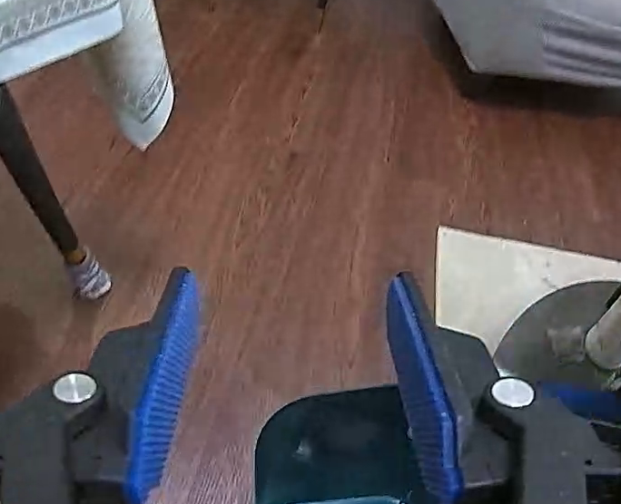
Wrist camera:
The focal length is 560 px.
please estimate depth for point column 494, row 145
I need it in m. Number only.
1.127

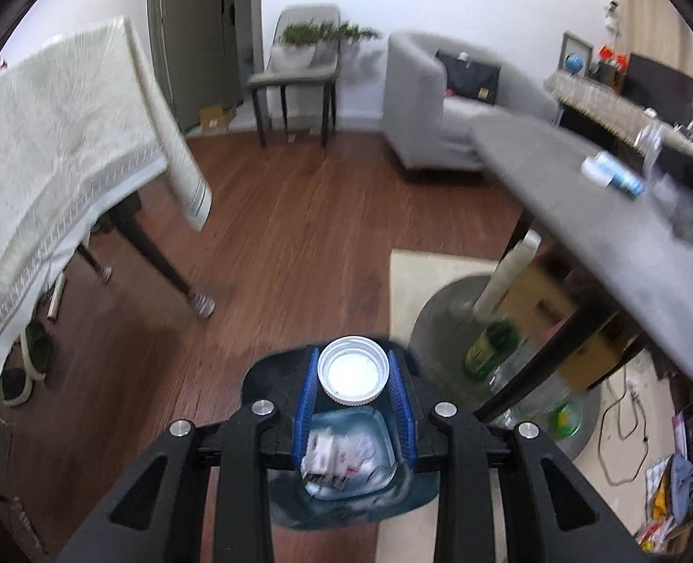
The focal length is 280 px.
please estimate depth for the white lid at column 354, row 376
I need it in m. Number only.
0.118

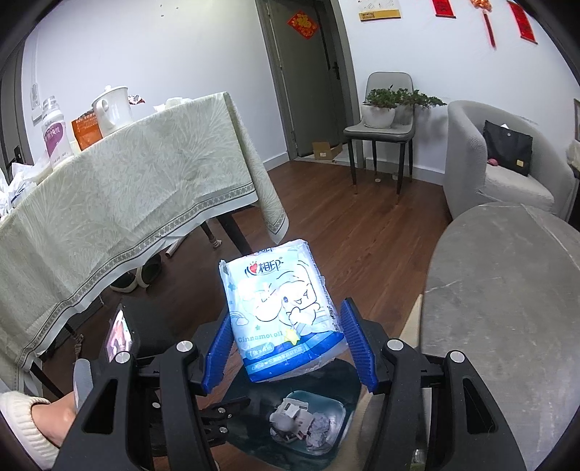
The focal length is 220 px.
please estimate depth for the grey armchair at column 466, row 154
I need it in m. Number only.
0.615

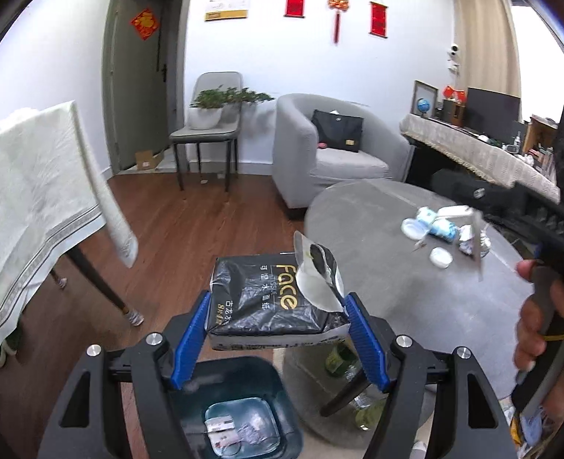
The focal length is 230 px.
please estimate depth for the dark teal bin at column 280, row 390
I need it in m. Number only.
0.338

